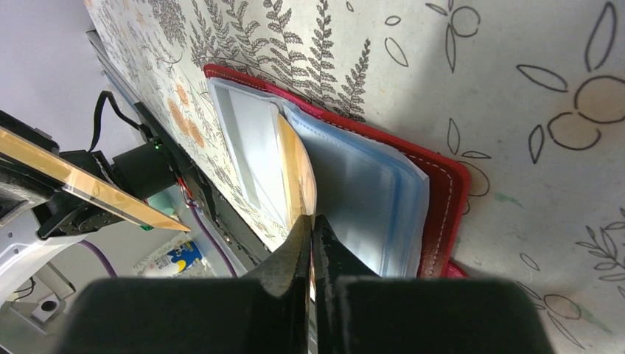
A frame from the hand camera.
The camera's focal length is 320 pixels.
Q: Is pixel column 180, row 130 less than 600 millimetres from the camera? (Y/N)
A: Y.
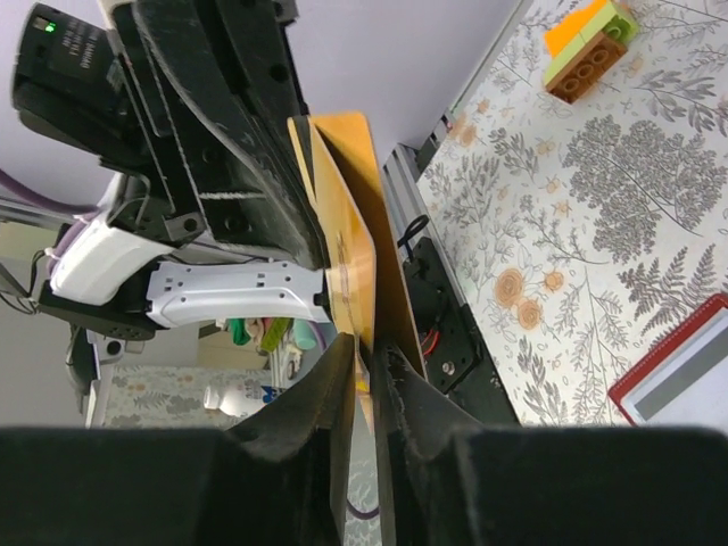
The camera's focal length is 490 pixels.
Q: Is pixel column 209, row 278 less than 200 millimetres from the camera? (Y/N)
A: N.
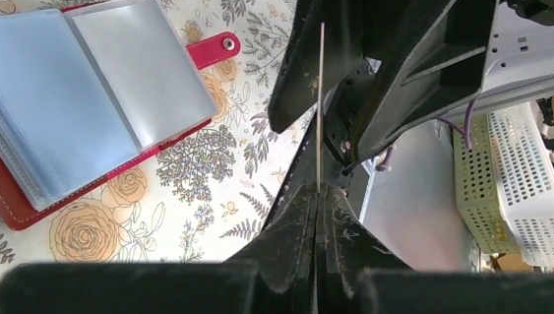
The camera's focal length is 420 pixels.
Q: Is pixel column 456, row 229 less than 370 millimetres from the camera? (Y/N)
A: N.
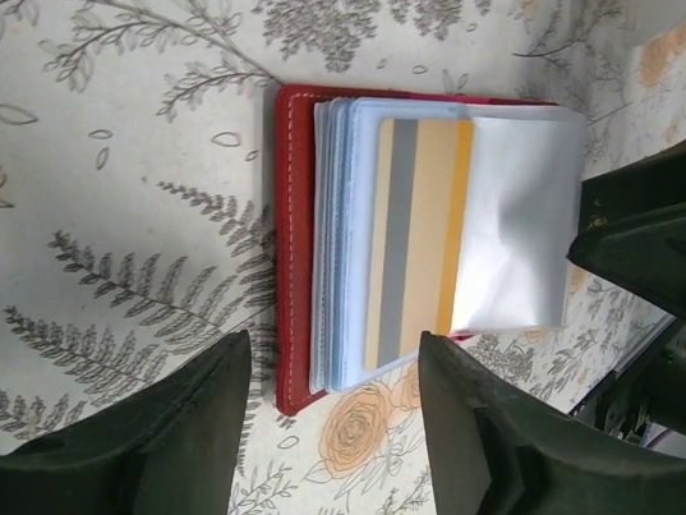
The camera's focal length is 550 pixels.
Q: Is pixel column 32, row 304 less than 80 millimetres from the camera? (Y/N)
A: N.
